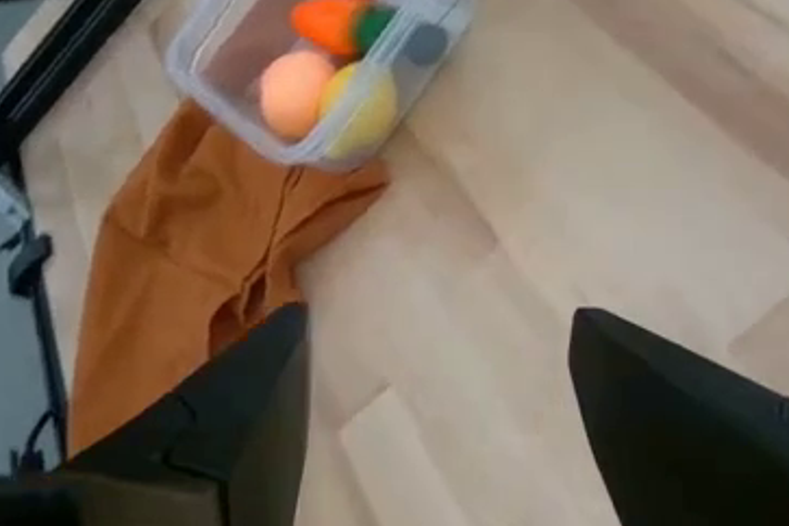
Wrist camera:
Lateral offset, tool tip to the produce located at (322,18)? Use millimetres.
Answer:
left by 36 millimetres
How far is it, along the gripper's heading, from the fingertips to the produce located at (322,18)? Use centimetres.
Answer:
36.0 centimetres
